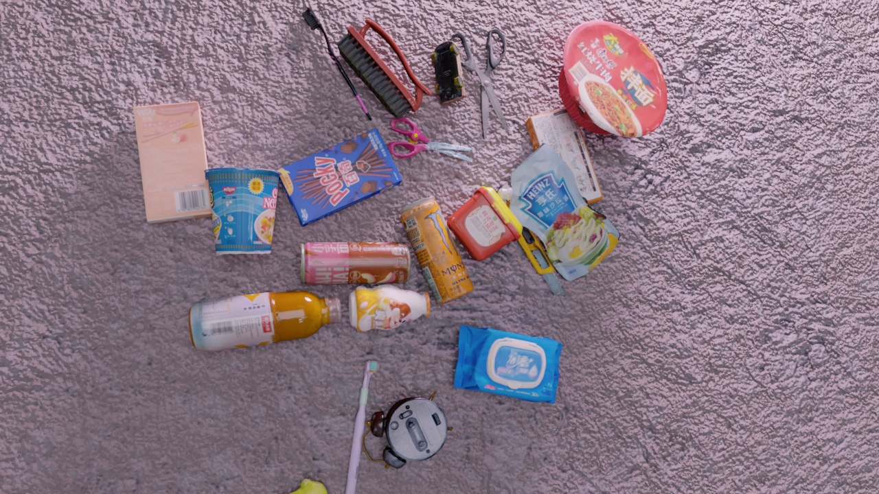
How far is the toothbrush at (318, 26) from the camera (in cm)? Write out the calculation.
Opposite edges: (303, 11), (371, 118)
Actual size across the line of sight ≈ 18.6 cm
Size in pixels = √((371 - 303)² + (118 - 11)²) = 127 px
Focal length ≈ 630 px
Depth = focal length · actual size / size in pixels = 630 · 18.6 / 127 = 92.3 cm
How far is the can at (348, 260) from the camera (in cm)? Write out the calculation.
Opposite edges: (301, 263), (410, 263)
Actual size across the line of sight ≈ 15.0 cm
Size in pixels = 410 - 301 = 109 px
Depth = focal length · actual size / size in pixels = 630 · 15.0 / 109 = 86.7 cm
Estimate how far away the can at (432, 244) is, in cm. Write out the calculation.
Opposite edges: (414, 202), (456, 298)
Actual size across the line of sight ≈ 14.8 cm
Size in pixels = √((456 - 414)² + (298 - 202)²) = 105 px
Depth = focal length · actual size / size in pixels = 630 · 14.8 / 105 = 88.8 cm
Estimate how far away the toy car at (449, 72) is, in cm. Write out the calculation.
Opposite edges: (443, 42), (451, 102)
Actual size across the line of sight ≈ 9.0 cm
Size in pixels = √((451 - 443)² + (102 - 42)²) = 61 px
Depth = focal length · actual size / size in pixels = 630 · 9.0 / 61 = 93.0 cm
